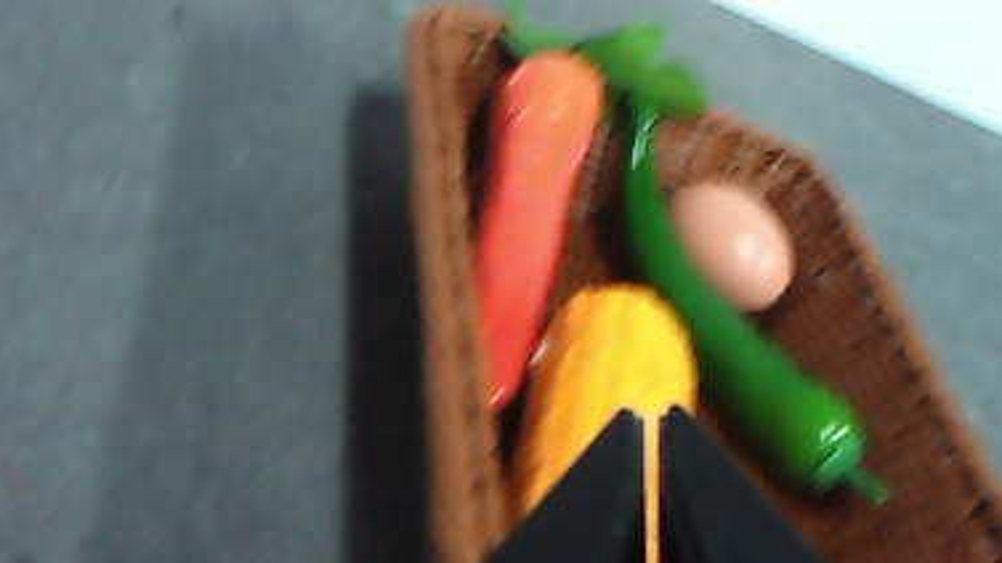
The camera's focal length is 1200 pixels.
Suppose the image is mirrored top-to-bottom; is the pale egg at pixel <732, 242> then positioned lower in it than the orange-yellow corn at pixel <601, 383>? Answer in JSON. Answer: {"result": "yes"}
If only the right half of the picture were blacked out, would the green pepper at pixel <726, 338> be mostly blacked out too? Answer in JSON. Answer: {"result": "yes"}
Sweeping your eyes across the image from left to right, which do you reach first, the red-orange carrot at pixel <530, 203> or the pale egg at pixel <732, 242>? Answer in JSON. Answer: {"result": "the red-orange carrot"}
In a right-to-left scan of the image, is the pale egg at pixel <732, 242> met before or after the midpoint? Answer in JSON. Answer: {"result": "before"}
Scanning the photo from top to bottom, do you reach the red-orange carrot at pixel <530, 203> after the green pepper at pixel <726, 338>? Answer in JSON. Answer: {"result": "no"}
